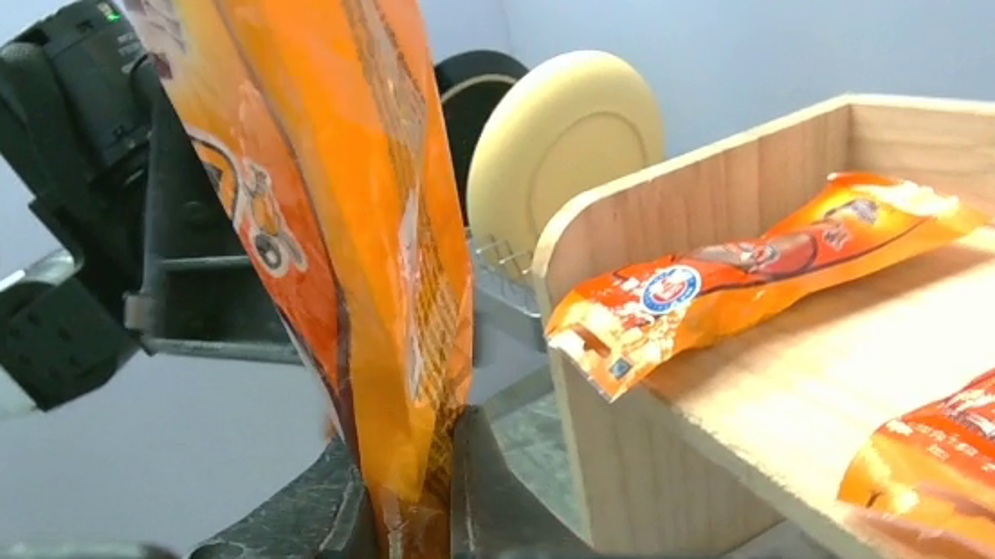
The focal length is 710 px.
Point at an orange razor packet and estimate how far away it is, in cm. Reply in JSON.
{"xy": [631, 318], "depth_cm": 28.9}
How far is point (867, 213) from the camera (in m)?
0.304
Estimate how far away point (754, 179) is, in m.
0.354
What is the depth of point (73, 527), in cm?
82.0
